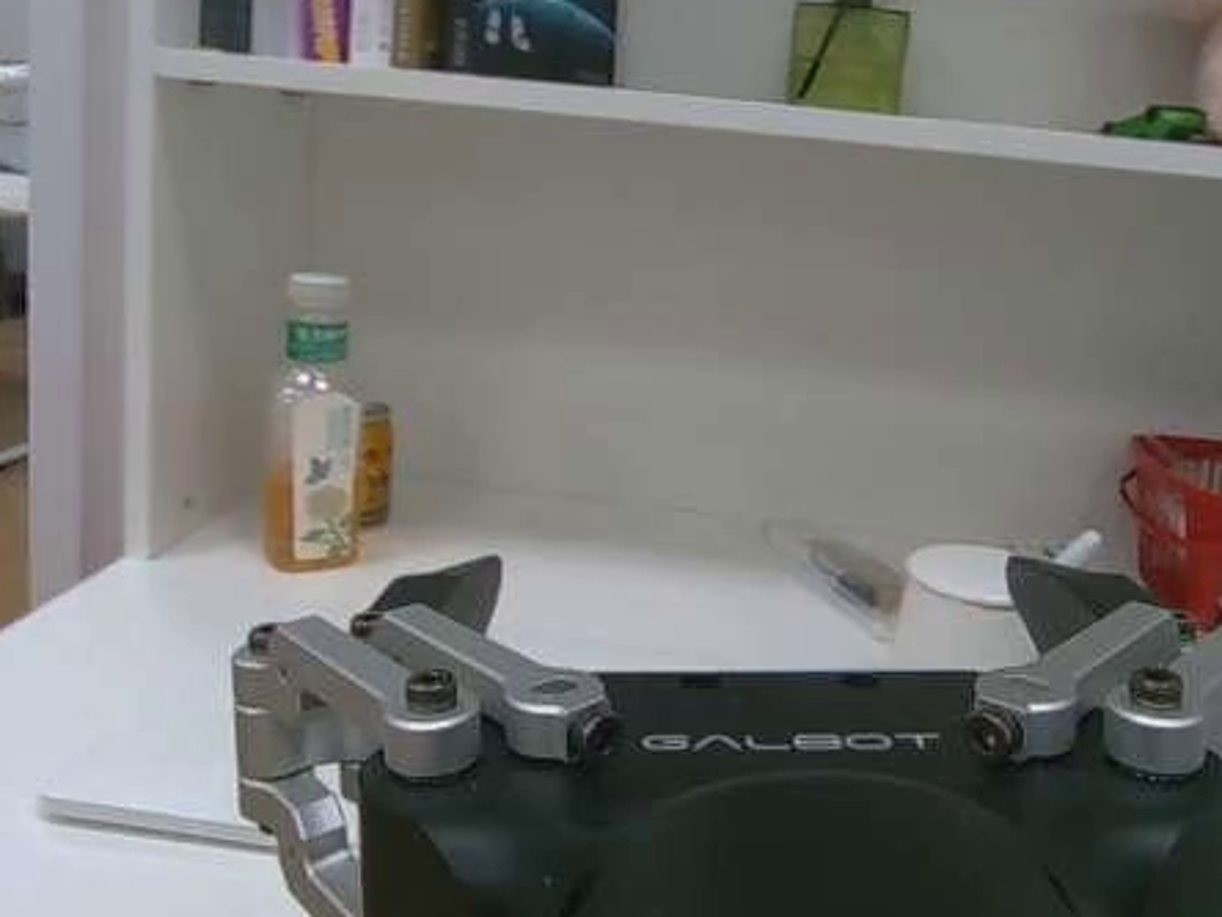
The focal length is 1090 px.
Input: depth of the bottle at (315, 425)
Output: I'd estimate 27.7 inches.
Input: Looking at the bottle at (315, 425), how wide is it?
Output: Around 2.2 inches across.
